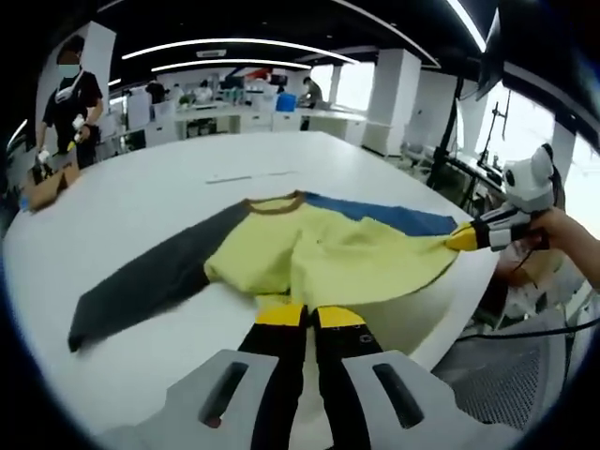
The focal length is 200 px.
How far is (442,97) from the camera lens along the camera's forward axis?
288.2cm

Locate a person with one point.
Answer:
(70, 98)

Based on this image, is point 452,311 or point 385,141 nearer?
point 452,311

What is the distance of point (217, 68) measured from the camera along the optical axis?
422.5 centimetres

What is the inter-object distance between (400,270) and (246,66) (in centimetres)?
683.5

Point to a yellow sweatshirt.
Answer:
(328, 248)

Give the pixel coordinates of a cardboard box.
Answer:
[47, 183]

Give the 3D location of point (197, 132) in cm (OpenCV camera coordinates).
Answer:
(-262.0, -212.5, 385.2)

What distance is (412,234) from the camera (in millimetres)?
388

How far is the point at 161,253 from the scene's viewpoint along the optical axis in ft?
0.85

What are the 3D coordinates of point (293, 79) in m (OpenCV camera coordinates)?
(-0.463, -4.707, 5.324)

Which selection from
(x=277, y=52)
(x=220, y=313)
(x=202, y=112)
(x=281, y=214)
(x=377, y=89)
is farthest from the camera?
(x=277, y=52)

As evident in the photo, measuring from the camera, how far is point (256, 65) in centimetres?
463.8

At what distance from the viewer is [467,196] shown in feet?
4.69

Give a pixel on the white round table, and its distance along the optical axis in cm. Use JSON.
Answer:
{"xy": [169, 183], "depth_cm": 45.7}

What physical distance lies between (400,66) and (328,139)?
3.35 m

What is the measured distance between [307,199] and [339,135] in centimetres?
276.2

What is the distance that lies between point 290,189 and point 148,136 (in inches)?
93.06

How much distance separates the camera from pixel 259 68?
475.1 cm

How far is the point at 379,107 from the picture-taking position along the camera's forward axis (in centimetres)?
333.0

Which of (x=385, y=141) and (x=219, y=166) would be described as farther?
(x=385, y=141)
